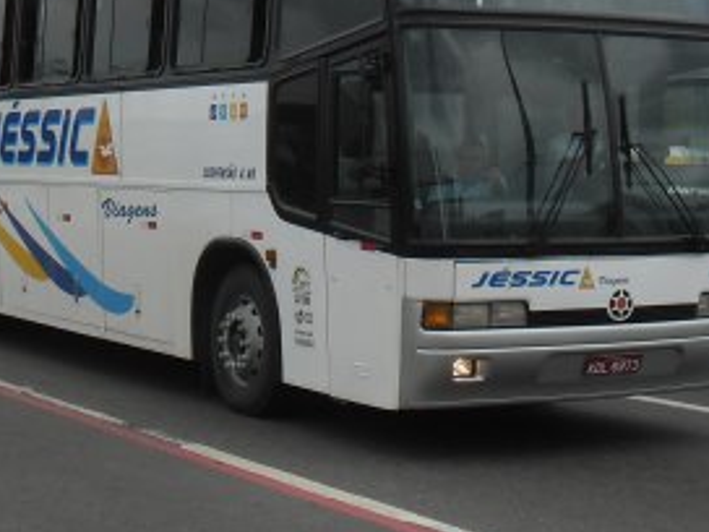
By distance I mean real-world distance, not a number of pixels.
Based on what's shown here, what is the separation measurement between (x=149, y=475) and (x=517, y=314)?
7.22 ft

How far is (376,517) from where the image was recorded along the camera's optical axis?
24.6 ft

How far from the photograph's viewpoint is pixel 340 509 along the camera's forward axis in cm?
766

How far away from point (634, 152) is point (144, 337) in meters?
4.28

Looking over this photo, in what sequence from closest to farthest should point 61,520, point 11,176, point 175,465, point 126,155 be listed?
1. point 61,520
2. point 175,465
3. point 126,155
4. point 11,176

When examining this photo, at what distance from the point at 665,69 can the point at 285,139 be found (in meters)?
2.37

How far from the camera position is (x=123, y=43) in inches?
461

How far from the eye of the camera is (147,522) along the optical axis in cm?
732

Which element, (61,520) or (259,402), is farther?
(259,402)

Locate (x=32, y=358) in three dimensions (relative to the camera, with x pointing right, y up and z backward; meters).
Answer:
(-2.87, -0.82, -13.71)

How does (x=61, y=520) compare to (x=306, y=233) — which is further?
(x=306, y=233)

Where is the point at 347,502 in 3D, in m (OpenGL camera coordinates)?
(-0.03, -1.18, -7.84)

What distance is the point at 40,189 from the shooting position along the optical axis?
520 inches

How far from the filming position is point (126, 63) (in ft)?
38.2

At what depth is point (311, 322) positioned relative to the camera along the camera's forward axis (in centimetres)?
937

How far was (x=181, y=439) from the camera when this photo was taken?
9.54 meters

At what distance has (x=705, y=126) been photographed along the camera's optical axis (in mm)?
9288

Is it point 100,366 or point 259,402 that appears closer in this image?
point 259,402

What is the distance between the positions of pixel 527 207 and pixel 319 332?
1557 millimetres

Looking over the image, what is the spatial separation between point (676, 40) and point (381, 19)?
193cm

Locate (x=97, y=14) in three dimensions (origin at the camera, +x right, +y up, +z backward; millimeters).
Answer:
(-2070, 2022, -12167)

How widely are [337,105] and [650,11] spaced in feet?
6.57

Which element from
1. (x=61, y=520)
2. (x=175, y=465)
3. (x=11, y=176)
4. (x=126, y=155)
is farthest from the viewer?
(x=11, y=176)
